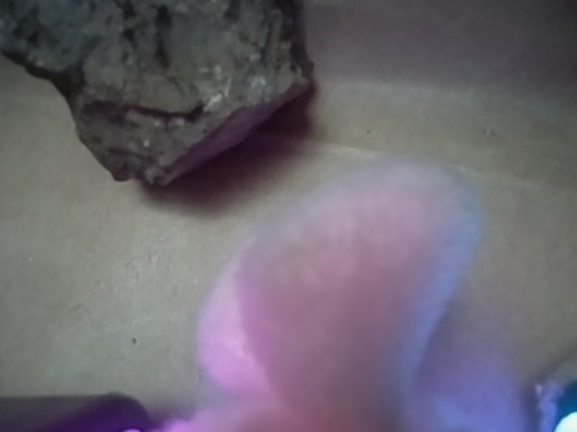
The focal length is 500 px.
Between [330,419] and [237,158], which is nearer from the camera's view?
[330,419]

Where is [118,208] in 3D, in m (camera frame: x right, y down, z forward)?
(-0.026, -0.001, 0.079)

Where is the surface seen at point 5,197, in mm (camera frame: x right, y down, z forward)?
(-46, -3, 82)

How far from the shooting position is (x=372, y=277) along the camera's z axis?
0.065 meters

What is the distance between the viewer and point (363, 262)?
67mm

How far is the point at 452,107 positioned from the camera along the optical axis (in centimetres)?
7.6

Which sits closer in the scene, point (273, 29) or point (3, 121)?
point (273, 29)

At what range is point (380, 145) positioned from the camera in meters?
0.077

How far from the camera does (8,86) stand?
0.289ft

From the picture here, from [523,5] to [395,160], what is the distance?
29 millimetres

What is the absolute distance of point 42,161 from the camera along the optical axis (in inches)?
3.28

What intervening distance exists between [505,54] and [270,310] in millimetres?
51

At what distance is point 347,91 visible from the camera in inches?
3.13

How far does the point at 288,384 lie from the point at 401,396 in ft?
0.047

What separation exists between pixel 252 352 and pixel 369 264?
0.020 m

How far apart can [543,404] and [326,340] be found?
3.1 cm

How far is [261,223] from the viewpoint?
0.076m

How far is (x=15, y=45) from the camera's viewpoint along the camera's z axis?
55 mm

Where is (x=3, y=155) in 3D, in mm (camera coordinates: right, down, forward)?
(-47, -10, 84)
